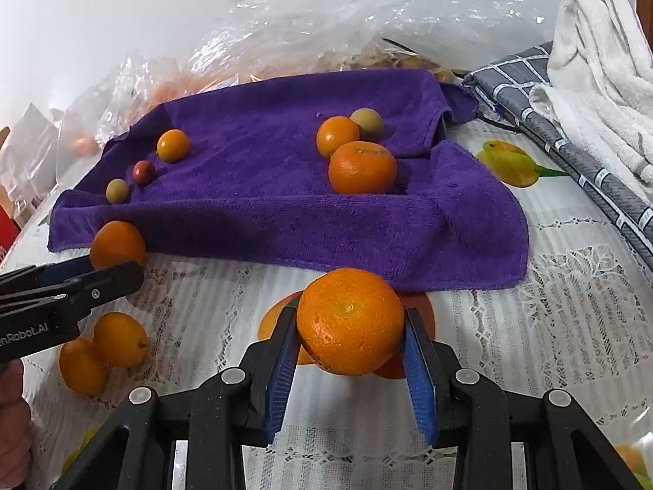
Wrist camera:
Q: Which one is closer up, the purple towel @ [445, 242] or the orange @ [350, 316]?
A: The orange
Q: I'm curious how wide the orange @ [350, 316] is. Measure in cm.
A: 3.7 centimeters
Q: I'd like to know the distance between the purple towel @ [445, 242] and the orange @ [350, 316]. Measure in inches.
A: 2.6 inches
